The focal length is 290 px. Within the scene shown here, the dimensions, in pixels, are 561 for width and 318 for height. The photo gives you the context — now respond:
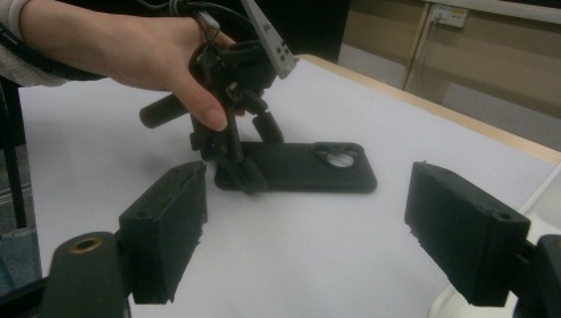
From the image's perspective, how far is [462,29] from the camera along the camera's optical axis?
1413mm

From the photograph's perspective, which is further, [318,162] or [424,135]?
[424,135]

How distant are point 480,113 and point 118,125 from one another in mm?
1712

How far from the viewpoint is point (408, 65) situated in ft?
5.503

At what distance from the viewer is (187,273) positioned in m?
0.208

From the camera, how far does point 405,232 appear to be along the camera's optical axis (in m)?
0.251

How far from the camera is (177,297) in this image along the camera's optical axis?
193 mm

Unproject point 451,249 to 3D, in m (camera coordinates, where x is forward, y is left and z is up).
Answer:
(0.079, -0.047, -0.025)

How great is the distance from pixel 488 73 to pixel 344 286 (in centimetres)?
163.1

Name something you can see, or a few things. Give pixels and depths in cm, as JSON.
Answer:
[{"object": "case", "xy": [304, 168], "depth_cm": 30.0}]

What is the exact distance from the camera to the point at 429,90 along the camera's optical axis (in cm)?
166.3

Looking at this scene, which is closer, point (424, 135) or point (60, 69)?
point (60, 69)

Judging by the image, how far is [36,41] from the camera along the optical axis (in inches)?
9.41

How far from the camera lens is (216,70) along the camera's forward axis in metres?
0.236

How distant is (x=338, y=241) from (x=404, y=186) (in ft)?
0.369

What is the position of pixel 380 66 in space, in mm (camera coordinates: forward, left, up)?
(1838, -639, 591)

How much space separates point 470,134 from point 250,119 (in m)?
0.310

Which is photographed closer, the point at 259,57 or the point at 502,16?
the point at 259,57
